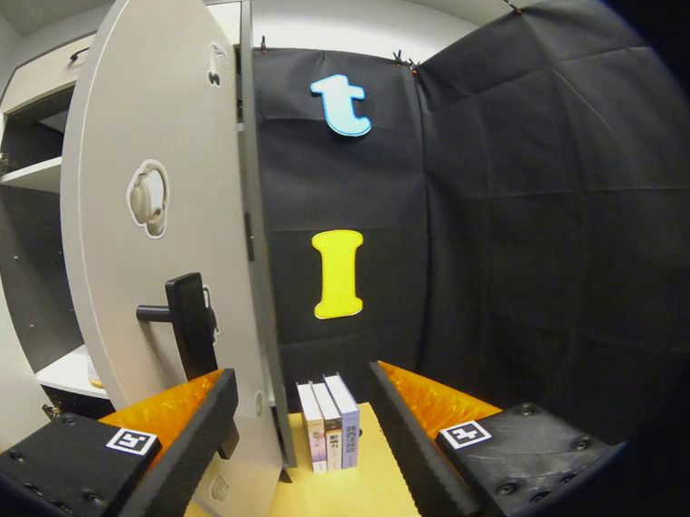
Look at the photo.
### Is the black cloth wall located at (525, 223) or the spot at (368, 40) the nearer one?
the black cloth wall located at (525, 223)

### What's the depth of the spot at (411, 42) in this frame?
102.6 centimeters

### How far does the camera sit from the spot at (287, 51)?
82.2 centimeters

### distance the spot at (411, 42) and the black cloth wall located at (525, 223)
113.6 centimeters

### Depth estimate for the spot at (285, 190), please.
85.9 centimeters

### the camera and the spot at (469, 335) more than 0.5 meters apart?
yep

